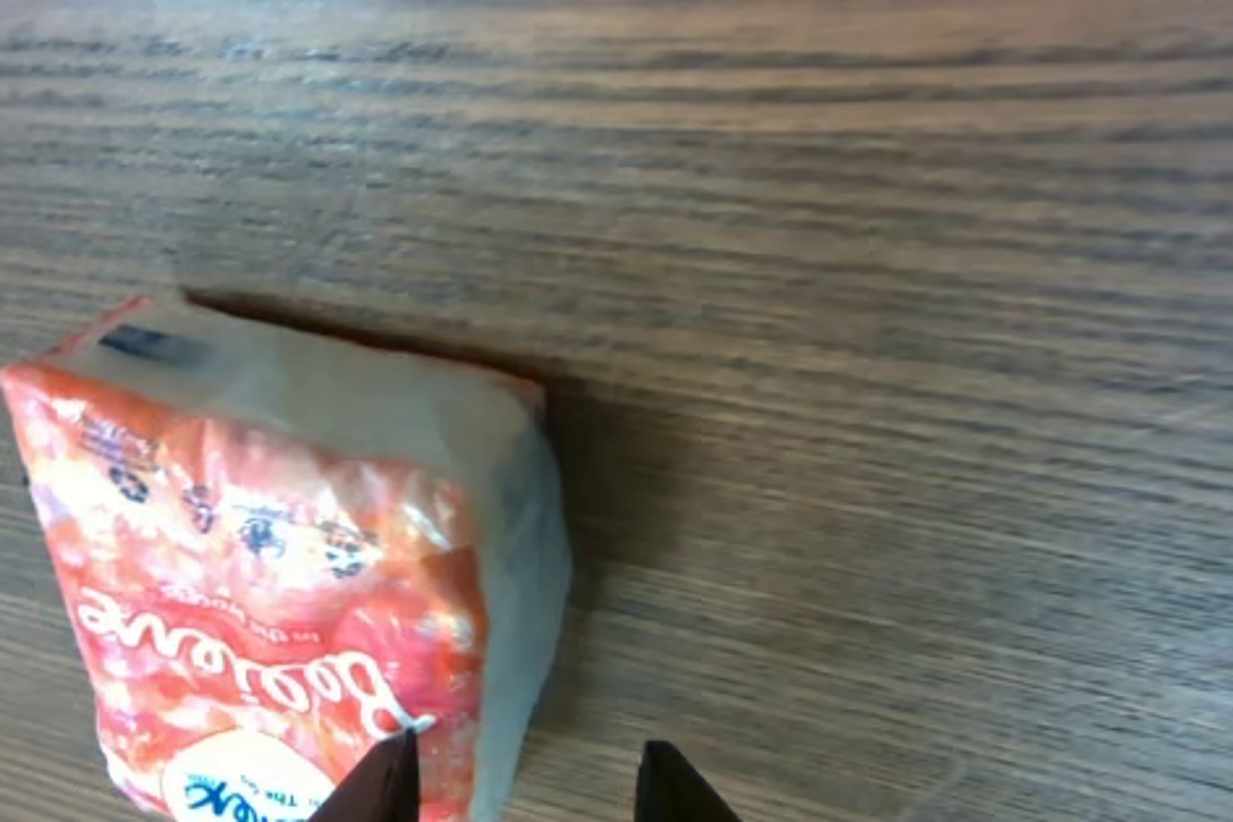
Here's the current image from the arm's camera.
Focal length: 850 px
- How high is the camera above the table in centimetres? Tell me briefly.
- The camera is at 8.3 cm.
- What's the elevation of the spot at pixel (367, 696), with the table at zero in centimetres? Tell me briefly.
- Its height is 2.6 cm.
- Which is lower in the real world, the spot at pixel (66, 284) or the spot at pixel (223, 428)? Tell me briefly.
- It's the spot at pixel (66, 284).
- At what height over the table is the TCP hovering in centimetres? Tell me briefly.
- The tips are 2.3 cm up.
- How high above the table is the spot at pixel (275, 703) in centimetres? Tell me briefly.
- Its height is 2.5 cm.
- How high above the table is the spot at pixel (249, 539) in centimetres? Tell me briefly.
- Its height is 2.4 cm.
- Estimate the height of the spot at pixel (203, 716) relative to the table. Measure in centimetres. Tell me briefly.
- It's 2.5 cm up.
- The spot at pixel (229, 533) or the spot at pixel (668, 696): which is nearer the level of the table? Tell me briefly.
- It's the spot at pixel (668, 696).
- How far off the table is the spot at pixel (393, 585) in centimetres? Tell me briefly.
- Its height is 2.5 cm.
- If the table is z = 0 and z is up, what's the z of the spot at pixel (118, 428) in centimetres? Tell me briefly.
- It's 2.3 cm up.
